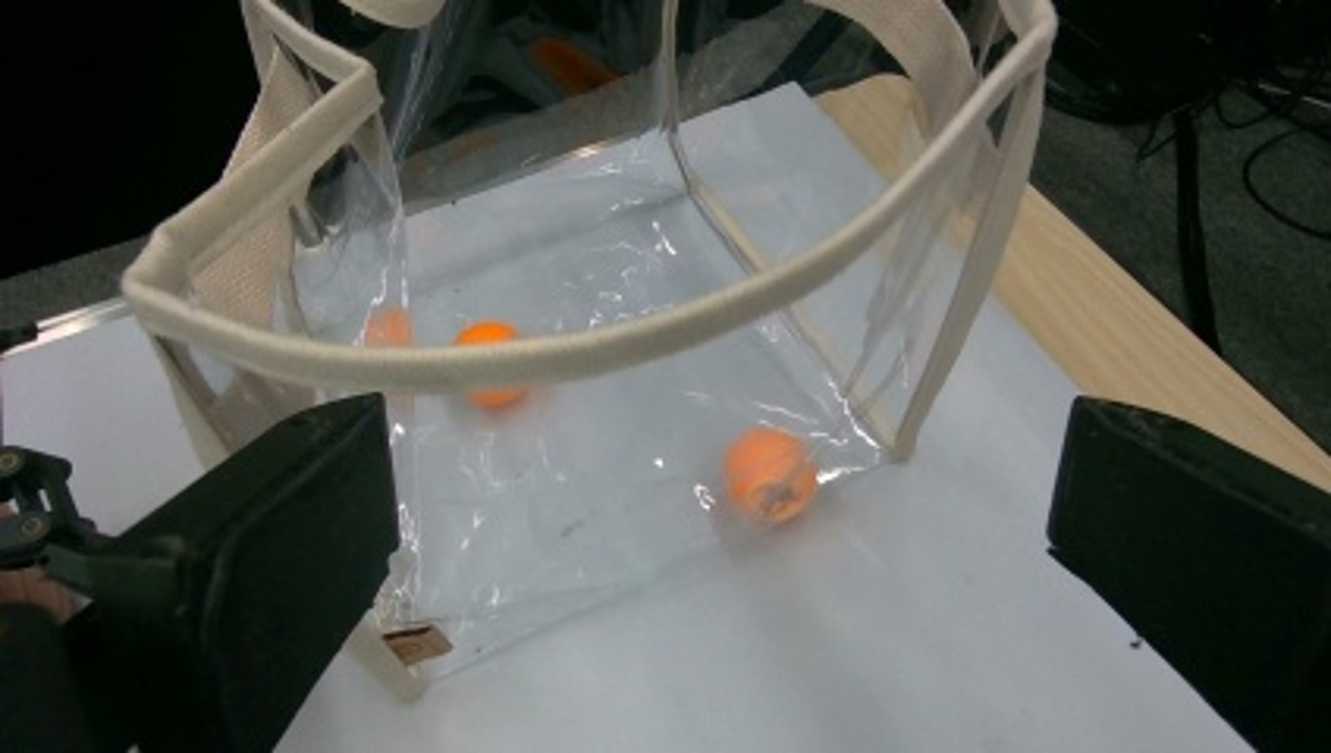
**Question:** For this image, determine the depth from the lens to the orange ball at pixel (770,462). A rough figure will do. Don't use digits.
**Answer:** Thirty-three centimetres.

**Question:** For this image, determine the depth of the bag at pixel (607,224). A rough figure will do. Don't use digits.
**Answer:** Forty-one centimetres.

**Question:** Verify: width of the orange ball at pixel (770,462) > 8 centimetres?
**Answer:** No.

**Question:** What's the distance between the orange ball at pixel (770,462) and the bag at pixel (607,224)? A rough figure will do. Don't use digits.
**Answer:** Eighteen centimetres.

